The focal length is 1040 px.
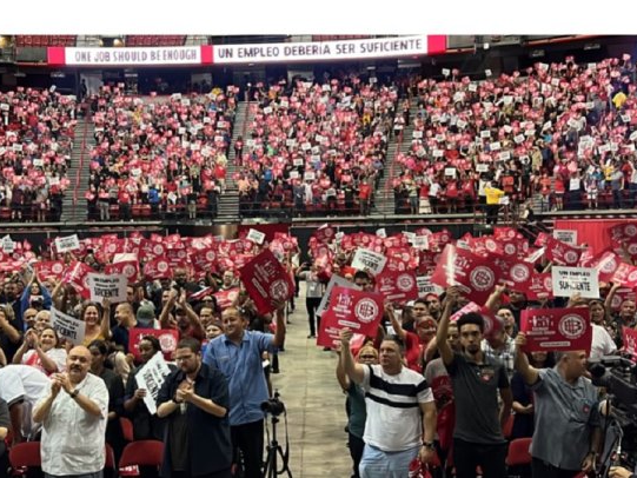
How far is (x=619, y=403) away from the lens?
20.7 feet

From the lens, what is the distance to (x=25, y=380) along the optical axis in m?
8.44

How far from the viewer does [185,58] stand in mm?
47734

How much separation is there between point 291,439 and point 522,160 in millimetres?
22843

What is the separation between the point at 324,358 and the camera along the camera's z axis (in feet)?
62.6

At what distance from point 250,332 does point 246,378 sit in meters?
0.48

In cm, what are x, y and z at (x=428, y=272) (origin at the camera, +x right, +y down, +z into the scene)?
(191, 58, 1818)

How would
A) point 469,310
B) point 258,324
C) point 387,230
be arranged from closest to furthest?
point 469,310 < point 258,324 < point 387,230

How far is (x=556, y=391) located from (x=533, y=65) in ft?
124

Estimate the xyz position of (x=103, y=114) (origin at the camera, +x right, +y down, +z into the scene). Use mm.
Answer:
(-9078, -5236, 43459)

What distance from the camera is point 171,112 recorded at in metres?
43.7

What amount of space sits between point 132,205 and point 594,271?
25848mm

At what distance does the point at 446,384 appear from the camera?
826 cm

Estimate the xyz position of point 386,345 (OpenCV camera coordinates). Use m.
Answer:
(0.50, 0.78, 7.64)

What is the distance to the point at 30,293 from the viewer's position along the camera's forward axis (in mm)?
13913

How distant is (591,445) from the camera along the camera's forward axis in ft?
24.9

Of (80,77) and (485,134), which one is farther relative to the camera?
(80,77)

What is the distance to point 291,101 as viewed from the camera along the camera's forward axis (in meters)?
43.8

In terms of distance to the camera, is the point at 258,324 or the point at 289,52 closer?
the point at 258,324

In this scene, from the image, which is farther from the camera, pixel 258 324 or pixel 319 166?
pixel 319 166

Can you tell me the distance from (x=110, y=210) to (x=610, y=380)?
30640 mm

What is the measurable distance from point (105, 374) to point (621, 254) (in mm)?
12903

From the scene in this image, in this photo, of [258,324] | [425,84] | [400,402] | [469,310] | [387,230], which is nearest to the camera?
[400,402]
